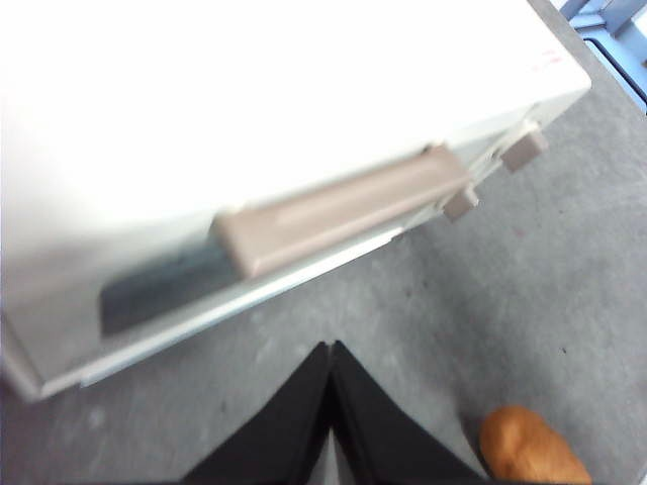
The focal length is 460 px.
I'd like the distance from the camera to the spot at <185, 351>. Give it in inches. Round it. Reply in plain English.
Measured from the camera, the spot at <185, 351> is 13 inches away.
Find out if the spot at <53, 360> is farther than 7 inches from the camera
yes
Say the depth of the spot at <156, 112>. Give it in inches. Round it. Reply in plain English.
The spot at <156, 112> appears at a camera distance of 7 inches.
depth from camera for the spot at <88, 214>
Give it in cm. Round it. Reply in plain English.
The spot at <88, 214> sits 14 centimeters from the camera.
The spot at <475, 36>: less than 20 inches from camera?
yes
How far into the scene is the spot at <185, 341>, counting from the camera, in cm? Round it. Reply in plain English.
From where the picture was taken, the spot at <185, 341> is about 34 centimeters away.
